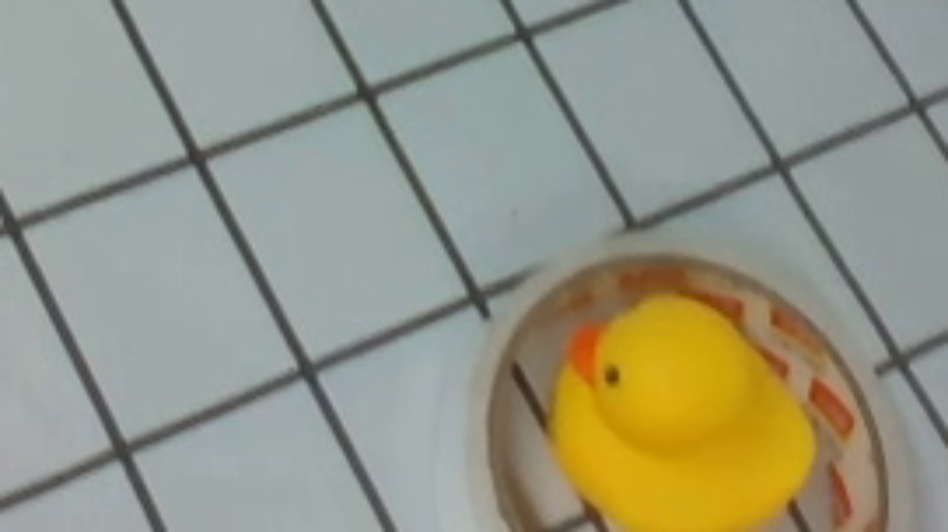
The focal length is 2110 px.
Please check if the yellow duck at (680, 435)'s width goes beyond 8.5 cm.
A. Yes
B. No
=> B
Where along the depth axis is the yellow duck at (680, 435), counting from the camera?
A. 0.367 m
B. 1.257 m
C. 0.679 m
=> A
